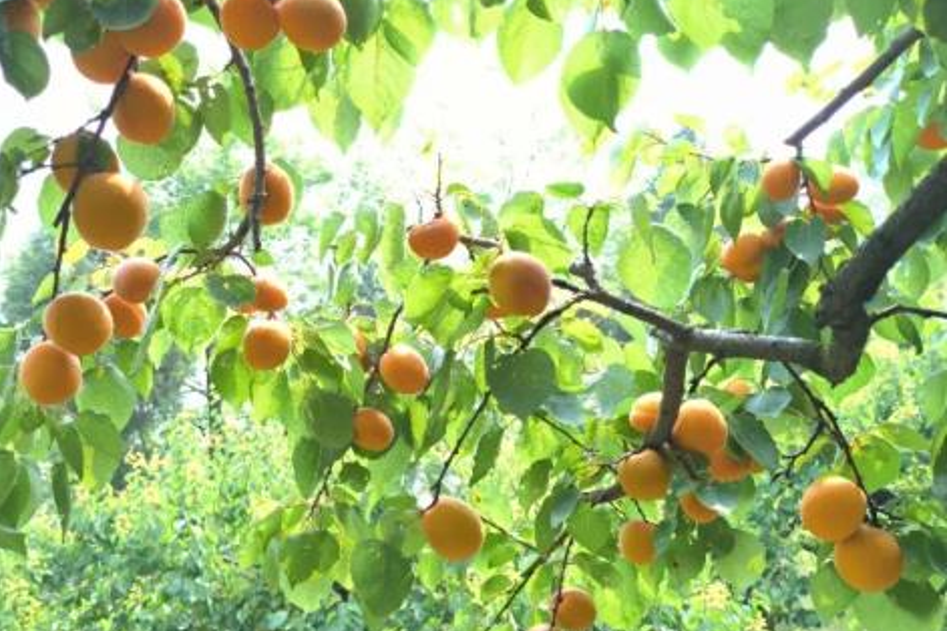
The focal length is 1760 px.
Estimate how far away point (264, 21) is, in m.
1.127
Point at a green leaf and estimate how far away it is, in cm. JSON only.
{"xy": [724, 9], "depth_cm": 111.5}
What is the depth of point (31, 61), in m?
0.998
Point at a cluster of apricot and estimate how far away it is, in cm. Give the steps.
Pixel: (658, 471)
Endpoints: (622, 555), (734, 378)
Size in the image = √((734 - 622)² + (555 - 378)²) = 209 px
Real size ≈ 16.2 cm
Distance from the camera = focal length × real size / size in the image = 1760 × 16.2 / 209 = 136.4 cm
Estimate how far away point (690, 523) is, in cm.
142.1
